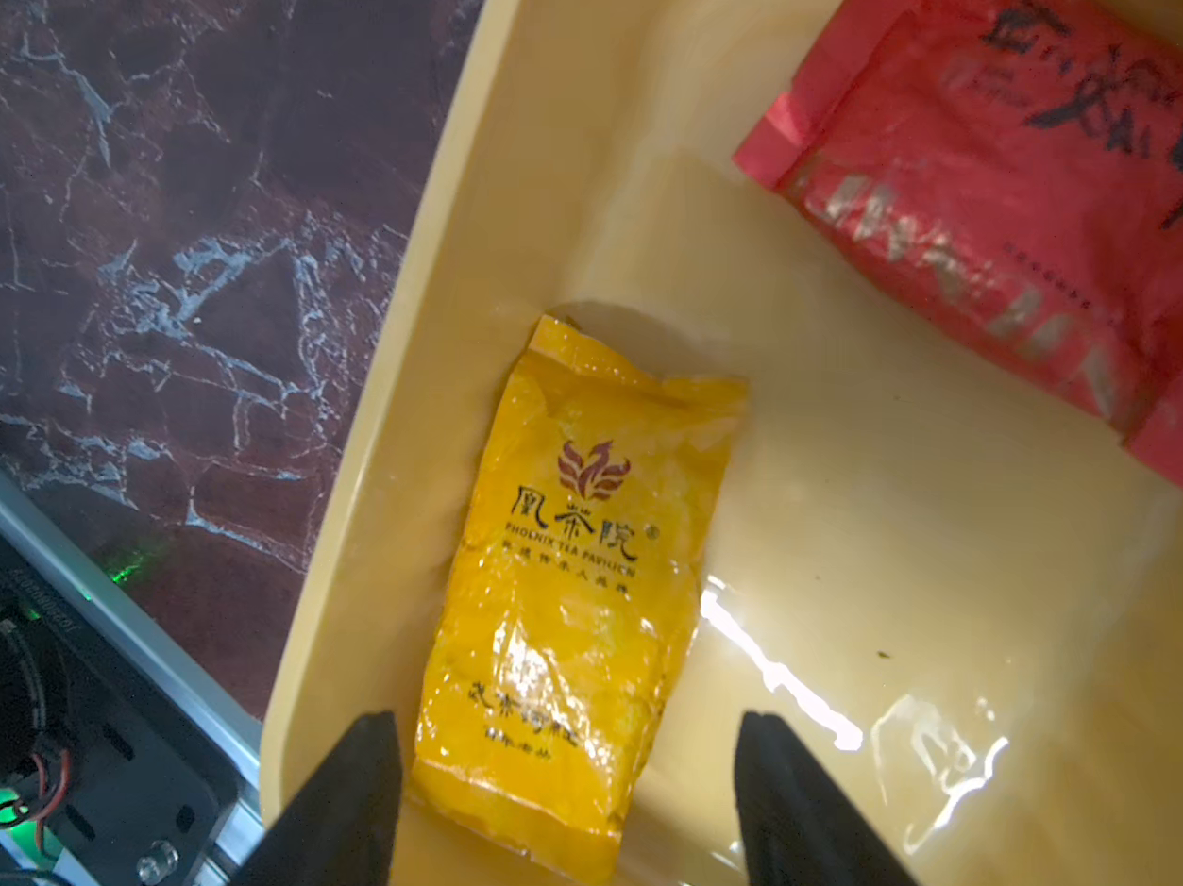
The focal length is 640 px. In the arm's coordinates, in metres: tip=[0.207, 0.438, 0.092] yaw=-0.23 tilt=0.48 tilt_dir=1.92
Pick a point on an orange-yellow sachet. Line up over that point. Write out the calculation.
Orange-yellow sachet: at (577, 600)
Going straight down, the gripper lands at: (624, 622)
Error right in the picture ≈ -0.011 m
Error up in the picture ≈ 0.004 m
Picture right, in the arm's axes = (cos(yaw), sin(yaw)) = (cos(-0.23), sin(-0.23)) = (0.974, -0.228)
Picture up, in the arm's axes = (-sin(yaw), cos(yaw)) = (0.228, 0.974)
Move = error right × picture right + error up × picture up = -0.011 × (0.974, -0.228) + 0.004 × (0.228, 0.974) = (-0.010, 0.006) m
New position = tip + move = (0.207, 0.438) + (-0.010, 0.006) = (0.197, 0.444) m
Length of the move = √((-0.010)² + 0.006²) = 0.012 m
Lined up before the move (within 0.02 m)? 0.012 < 0.02, so yes
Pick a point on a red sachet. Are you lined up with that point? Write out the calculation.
Red sachet: at (1086, 189)
Going straight down, the gripper lands at: (624, 622)
Error right in the picture ≈ 0.078 m
Error up in the picture ≈ 0.081 m
Picture right, in the arm's axes = (cos(yaw), sin(yaw)) = (cos(-0.23), sin(-0.23)) = (0.974, -0.228)
Picture up, in the arm's axes = (-sin(yaw), cos(yaw)) = (0.228, 0.974)
Move = error right × picture right + error up × picture up = 0.078 × (0.974, -0.228) + 0.081 × (0.228, 0.974) = (0.094, 0.061) m
New position = tip + move = (0.207, 0.438) + (0.094, 0.061) = (0.301, 0.499) m
Length of the move = √(0.094² + 0.061²) = 0.112 m
Lined up (within 0.02 m)? 0.112 ≥ 0.02, so no
